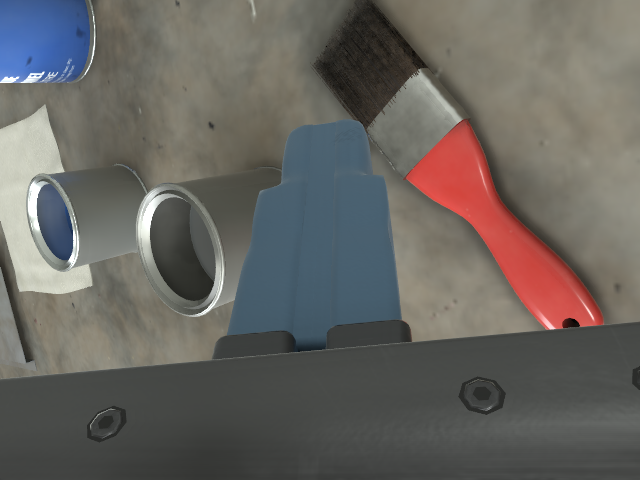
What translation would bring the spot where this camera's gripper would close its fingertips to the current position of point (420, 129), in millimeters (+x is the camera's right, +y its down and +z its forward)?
(51, -41, 154)

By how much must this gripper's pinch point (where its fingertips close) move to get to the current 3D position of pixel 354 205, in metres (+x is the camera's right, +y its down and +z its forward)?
(0.003, 0.013, -0.042)

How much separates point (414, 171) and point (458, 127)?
0.04 m

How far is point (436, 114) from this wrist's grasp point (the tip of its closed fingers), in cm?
16.5

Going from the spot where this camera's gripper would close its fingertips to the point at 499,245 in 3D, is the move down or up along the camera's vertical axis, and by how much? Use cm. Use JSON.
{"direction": "down", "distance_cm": 2.2}

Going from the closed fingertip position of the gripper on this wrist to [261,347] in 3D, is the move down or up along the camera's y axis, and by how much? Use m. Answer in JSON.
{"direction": "down", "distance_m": 0.035}

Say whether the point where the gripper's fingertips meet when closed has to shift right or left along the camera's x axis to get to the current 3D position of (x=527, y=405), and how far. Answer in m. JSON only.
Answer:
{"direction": "right", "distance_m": 0.018}

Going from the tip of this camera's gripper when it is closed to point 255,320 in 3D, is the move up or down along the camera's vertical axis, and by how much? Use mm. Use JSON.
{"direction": "down", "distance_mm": 32}

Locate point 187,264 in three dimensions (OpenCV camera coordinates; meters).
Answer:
(-0.095, 0.018, 0.399)

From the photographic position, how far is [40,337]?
2.392 feet

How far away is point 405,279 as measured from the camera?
35.4 cm

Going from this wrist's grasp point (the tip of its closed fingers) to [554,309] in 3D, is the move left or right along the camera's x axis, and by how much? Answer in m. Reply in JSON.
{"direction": "right", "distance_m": 0.115}

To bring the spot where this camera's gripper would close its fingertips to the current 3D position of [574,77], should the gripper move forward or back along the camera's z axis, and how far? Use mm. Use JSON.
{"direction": "forward", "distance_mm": 116}

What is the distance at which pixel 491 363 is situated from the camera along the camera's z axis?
0.06 m

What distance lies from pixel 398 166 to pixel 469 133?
4.5 cm

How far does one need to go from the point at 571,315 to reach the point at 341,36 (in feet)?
0.67

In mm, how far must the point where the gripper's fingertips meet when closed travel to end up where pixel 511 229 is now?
168

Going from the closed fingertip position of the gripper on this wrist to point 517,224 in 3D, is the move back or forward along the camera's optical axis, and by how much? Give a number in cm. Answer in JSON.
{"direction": "forward", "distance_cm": 13.8}

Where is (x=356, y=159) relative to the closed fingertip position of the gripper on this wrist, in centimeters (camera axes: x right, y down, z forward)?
(0.5, 0.1, -2.6)

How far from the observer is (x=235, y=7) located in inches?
15.47
